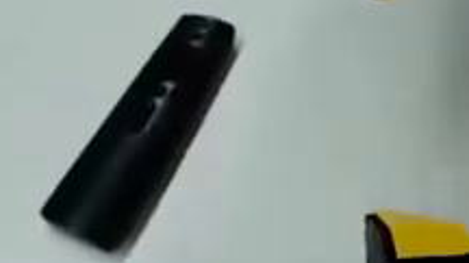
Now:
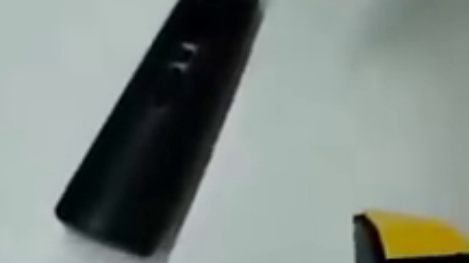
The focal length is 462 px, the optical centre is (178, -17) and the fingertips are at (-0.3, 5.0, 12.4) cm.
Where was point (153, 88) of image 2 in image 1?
[131, 117]
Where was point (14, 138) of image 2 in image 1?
[15, 151]
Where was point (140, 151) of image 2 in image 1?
[116, 166]
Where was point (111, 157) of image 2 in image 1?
[93, 169]
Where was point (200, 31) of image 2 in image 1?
[178, 71]
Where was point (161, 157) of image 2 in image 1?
[132, 174]
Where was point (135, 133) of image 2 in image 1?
[113, 152]
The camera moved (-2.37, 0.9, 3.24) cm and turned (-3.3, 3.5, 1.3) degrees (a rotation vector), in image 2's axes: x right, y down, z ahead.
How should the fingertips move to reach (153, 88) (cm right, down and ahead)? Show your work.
In image 1: (131, 117)
Lens distortion: small
With the camera's turn undone = (131, 117) rotated by (3.3, -3.5, -1.3) degrees = (106, 91)
Disparity in x = 106 - 153 = -47 px
Pixels from centre = 106 - 178 = -72 px
Depth = (focal length * move right - pixels from centre * move ahead) / disparity = (462 * (-2.37) - (-72) * 3.24) / (-47) = (-1094.94 - (-233.28)) / (-47) = -861.66 / (-47) = 18.3 cm
Right of the camera = (x - centre x) * depth / focal length = (153 - 178) * 18.3 / 462 = -1.0 cm
Down from the camera = (y - centre y) * depth / focal length = (88 - (-17)) * 18.3 / 462 = 4.2 cm
From the fingertips = (right, down, depth) - fingertips = (-1.0, 4.2, 18.3) - (-0.3, 5.0, 12.4) = (-0.7, -0.8, 5.9) cm
Would the fingertips close on that exact spot? no
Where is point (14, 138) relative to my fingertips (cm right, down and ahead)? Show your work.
In image 1: (15, 151)
Lens distortion: too large to triangulate
Estimated depth ≈ 18.2 cm
Right of the camera ≈ -7.0 cm
Down from the camera ≈ 6.6 cm
From the fingertips = (right, down, depth) - fingertips = (-7.0, 6.6, 18.2) - (-0.3, 5.0, 12.4) = (-6.7, 1.6, 5.8) cm
Would the fingertips close on that exact spot? no
